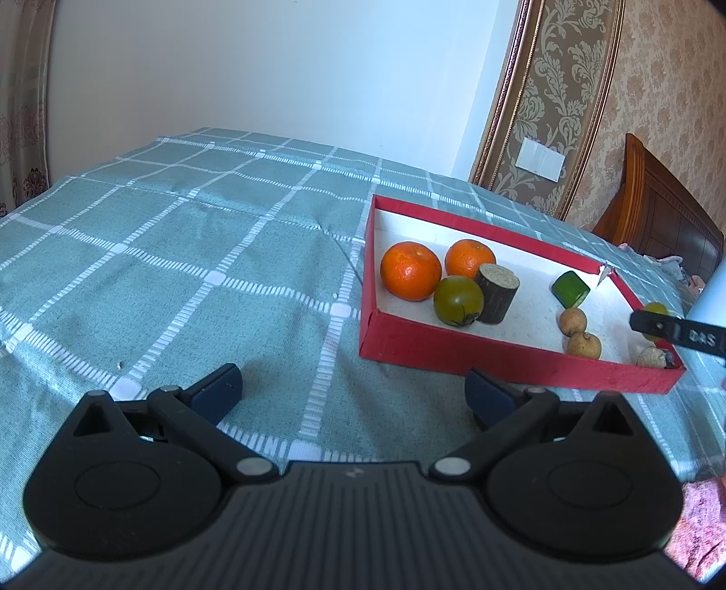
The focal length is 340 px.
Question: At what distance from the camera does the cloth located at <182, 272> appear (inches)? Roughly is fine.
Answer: approximately 8 inches

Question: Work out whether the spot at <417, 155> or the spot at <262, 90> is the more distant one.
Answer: the spot at <417, 155>

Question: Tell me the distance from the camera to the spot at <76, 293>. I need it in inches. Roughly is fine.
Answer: approximately 7 inches

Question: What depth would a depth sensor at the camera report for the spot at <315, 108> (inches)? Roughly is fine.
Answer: approximately 30 inches

